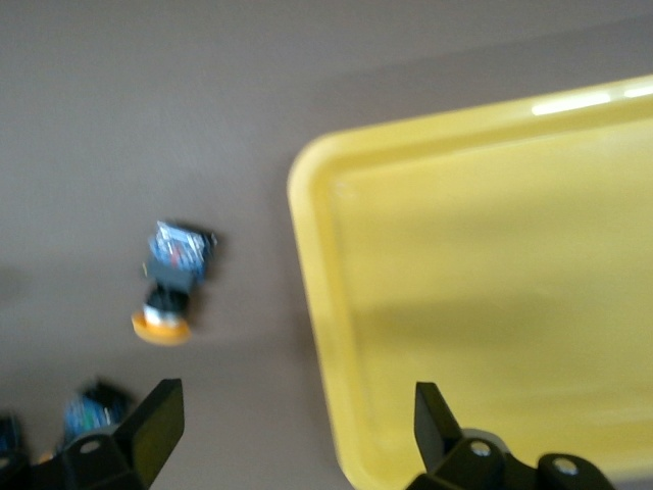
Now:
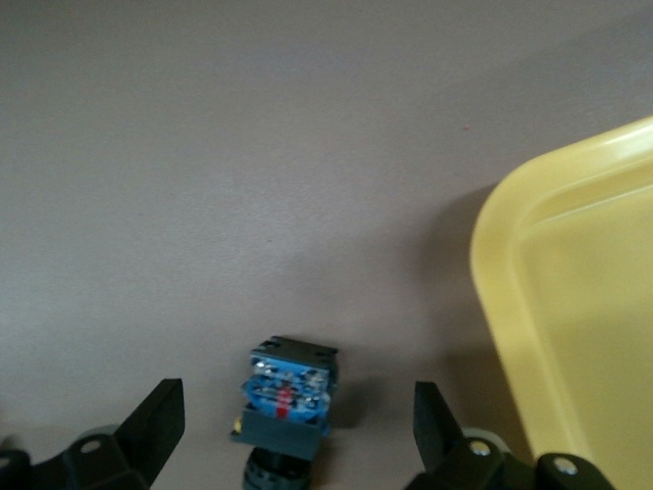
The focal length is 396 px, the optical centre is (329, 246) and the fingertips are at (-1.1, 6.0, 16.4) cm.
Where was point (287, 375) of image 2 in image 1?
[178, 241]
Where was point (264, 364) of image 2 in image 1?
[165, 232]
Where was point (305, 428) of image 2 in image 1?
[187, 275]
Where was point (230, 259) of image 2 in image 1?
[151, 166]
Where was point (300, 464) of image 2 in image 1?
[182, 296]
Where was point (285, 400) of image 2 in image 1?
[176, 257]
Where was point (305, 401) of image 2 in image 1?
[188, 259]
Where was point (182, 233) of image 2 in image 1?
[120, 145]
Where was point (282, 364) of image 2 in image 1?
[176, 234]
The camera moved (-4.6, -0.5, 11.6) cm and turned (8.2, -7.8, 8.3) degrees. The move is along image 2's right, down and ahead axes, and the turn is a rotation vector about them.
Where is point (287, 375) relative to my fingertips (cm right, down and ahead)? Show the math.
In image 1: (178, 241)
Lens distortion: small
Without the rotation = (178, 241) rotated by (-8.2, 7.8, -8.3) degrees = (240, 314)
Shift in y = 314 - 375 = -61 px
Pixels from centre = 314 - 246 = 68 px
Depth = (focal length * move down - pixels from centre * move ahead) / shift = (396 * (-0.5) - 68 * 11.6) / (-61) = (-198 - 788.8) / (-61) = -986.8 / (-61) = 16.2 cm
Right of the camera = (x - centre x) * depth / focal length = (287 - 329) * 16.2 / 396 = -1.7 cm
Down from the camera = (y - centre y) * depth / focal length = (375 - 246) * 16.2 / 396 = 5.3 cm
From the fingertips = (right, down, depth) - fingertips = (-1.7, 5.3, 16.2) - (-1.1, 6.0, 16.4) = (-0.6, -0.7, -0.2) cm
If I closed now, would that point be between the fingertips? yes
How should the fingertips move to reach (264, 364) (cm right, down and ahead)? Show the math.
In image 1: (165, 232)
Lens distortion: small
Without the rotation = (165, 232) rotated by (-8.2, 7.8, -8.3) degrees = (228, 307)
Shift in y = 307 - 364 = -57 px
Pixels from centre = 307 - 246 = 61 px
Depth = (focal length * move down - pixels from centre * move ahead) / shift = (396 * (-0.5) - 61 * 11.6) / (-57) = (-198 - 707.6) / (-57) = -905.6 / (-57) = 15.9 cm
Right of the camera = (x - centre x) * depth / focal length = (264 - 329) * 15.9 / 396 = -2.6 cm
Down from the camera = (y - centre y) * depth / focal length = (364 - 246) * 15.9 / 396 = 4.7 cm
From the fingertips = (right, down, depth) - fingertips = (-2.6, 4.7, 15.9) - (-1.1, 6.0, 16.4) = (-1.5, -1.3, -0.5) cm
If I closed now, would that point be between the fingertips? maybe
